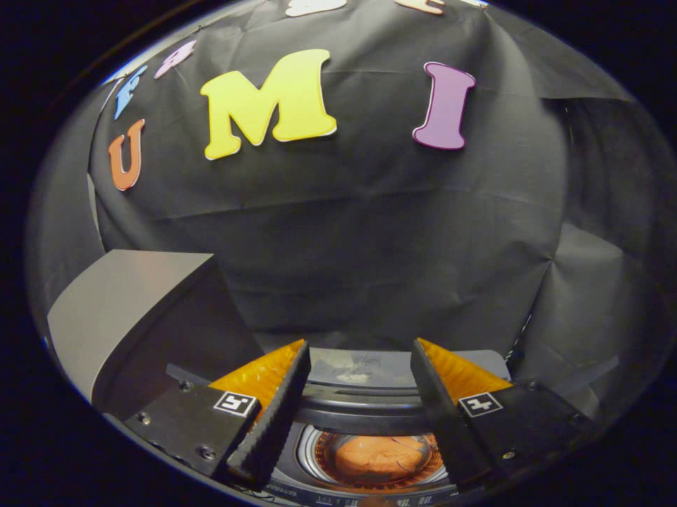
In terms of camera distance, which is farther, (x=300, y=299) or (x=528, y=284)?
(x=300, y=299)

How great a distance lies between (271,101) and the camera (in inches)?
16.15

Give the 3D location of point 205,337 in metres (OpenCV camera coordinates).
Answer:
(-0.175, 0.121, 0.235)

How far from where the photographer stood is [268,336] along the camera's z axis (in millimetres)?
908

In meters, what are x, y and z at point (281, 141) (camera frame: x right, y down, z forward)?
(-0.145, -0.308, 0.471)

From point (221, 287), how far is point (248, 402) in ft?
0.807

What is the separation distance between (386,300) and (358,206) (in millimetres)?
361

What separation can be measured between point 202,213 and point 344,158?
1.523ft

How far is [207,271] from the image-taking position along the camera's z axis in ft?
0.826

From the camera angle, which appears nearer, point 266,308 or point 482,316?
point 482,316

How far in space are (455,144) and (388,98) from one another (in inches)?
7.86

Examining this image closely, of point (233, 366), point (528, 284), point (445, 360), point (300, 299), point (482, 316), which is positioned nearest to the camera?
point (445, 360)

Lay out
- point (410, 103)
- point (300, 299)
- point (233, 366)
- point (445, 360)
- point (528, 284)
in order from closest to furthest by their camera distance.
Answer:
point (445, 360) < point (233, 366) < point (410, 103) < point (528, 284) < point (300, 299)

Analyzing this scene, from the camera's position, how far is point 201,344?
224 millimetres

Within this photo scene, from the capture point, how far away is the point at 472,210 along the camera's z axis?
0.485 m

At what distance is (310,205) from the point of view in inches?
22.09

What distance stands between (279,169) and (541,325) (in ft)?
2.767

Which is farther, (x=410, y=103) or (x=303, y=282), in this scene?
(x=303, y=282)

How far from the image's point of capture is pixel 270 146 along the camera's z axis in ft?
1.582

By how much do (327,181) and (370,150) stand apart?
0.133m

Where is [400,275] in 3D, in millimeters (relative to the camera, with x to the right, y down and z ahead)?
(183, 75, 650)

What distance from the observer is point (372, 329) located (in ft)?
2.632

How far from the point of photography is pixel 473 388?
0.235 ft
